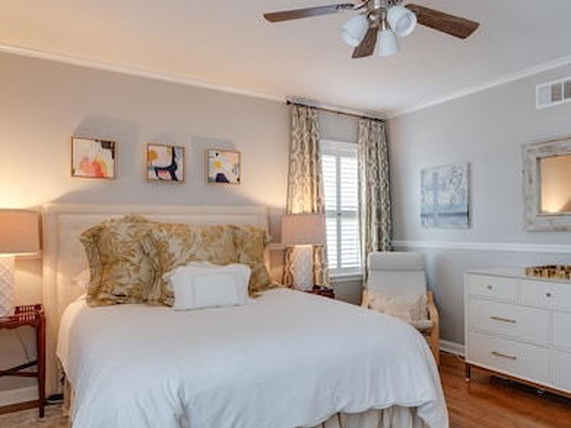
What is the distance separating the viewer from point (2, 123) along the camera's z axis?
358cm

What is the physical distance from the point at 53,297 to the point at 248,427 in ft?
7.44

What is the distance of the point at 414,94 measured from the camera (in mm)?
4415

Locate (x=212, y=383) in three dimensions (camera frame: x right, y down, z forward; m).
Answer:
(-0.27, 0.65, 1.82)

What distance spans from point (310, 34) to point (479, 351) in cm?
271

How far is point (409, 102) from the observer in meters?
4.73

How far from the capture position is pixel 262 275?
3.58 metres

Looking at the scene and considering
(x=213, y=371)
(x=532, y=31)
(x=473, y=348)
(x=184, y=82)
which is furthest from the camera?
(x=184, y=82)

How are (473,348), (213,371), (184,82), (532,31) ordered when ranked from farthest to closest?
(184,82)
(473,348)
(532,31)
(213,371)

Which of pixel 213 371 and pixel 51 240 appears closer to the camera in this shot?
pixel 213 371

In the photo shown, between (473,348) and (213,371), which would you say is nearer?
(213,371)

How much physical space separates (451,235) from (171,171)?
105 inches

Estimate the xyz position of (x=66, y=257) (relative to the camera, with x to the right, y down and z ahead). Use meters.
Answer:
(-1.56, 0.32, 3.61)

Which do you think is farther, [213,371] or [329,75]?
[329,75]

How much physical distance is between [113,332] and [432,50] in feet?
9.15

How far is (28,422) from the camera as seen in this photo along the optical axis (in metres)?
3.22

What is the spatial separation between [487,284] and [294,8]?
2.43 metres

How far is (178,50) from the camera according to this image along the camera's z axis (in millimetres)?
3546

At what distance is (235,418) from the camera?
183cm

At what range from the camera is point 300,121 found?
4613 mm

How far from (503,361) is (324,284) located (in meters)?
1.84

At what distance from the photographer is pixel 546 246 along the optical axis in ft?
11.5

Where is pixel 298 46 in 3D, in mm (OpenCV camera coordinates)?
(109, -1201, 3332)
